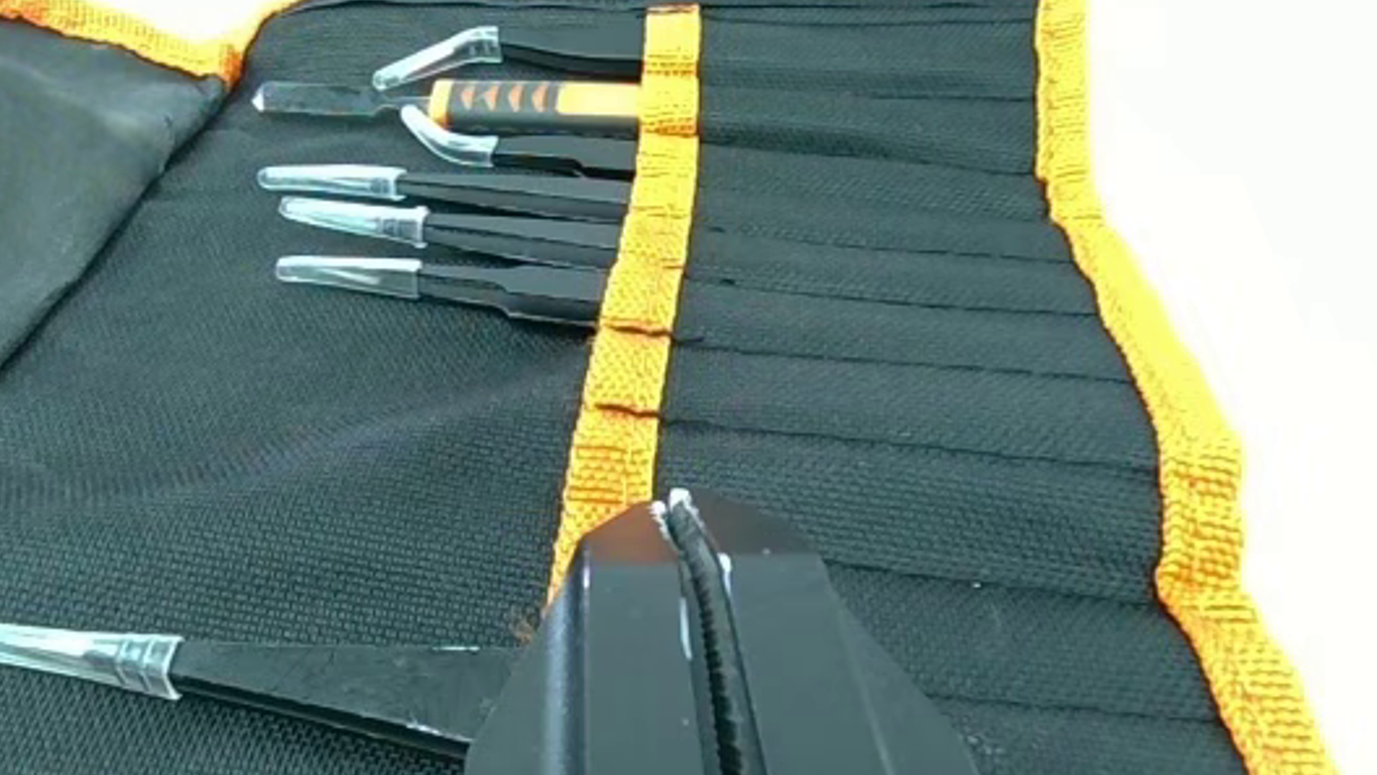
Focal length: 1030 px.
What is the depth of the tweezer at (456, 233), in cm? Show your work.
True size ≈ 5.5 cm
Edge pixels: (292, 220), (616, 247)
Size in the image = √((616 − 292)² + (247 − 220)²) = 325 px
Depth = focal length × true size ÷ size in the image = 1030 × 5.5 ÷ 325 = 17.4 cm
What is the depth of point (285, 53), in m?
0.209
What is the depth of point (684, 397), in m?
0.135
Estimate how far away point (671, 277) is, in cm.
15.1
